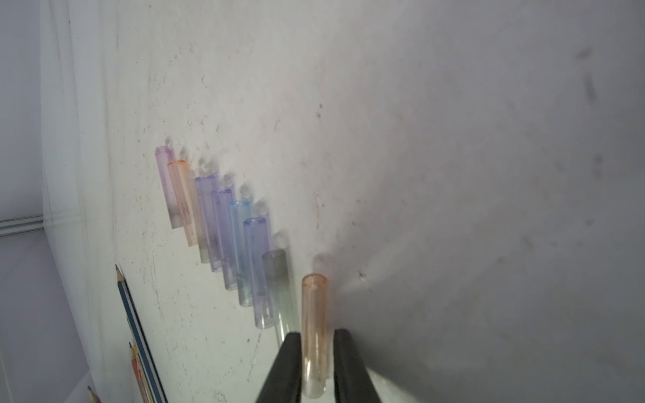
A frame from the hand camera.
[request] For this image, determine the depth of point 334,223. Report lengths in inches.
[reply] 4 in
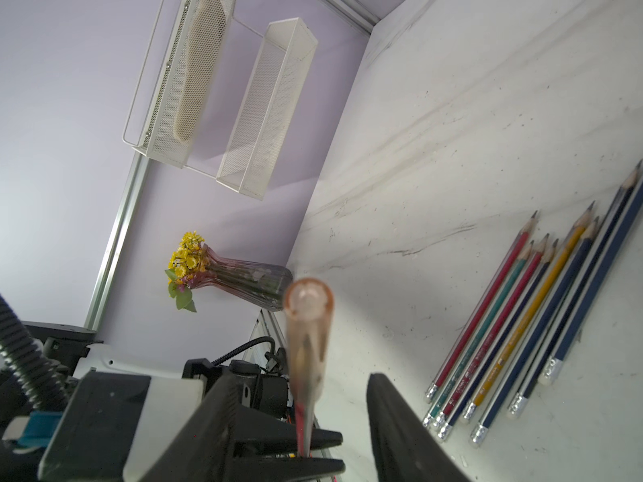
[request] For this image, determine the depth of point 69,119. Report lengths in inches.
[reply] 20 in
